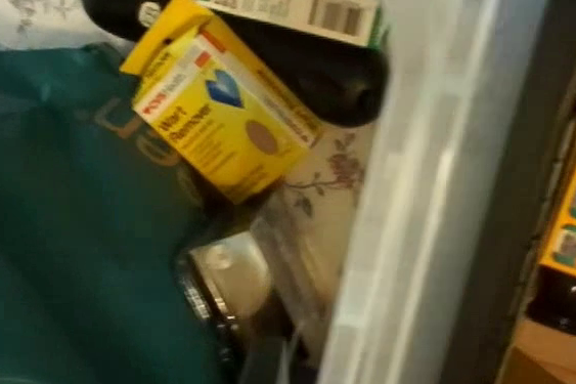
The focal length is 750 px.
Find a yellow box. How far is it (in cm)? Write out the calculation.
Pixel: (227, 115)
Edge pixels: (146, 33), (284, 172)
Apparent size = √((284 - 146)² + (172 - 33)²) = 196 px
Physical size ≈ 11.2 cm
Distance from the camera = focal length · physical size / apparent size = 750 · 11.2 / 196 = 42.9 cm
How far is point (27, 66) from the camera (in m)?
0.450
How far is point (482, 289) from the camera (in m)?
0.362
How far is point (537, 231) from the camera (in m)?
0.351
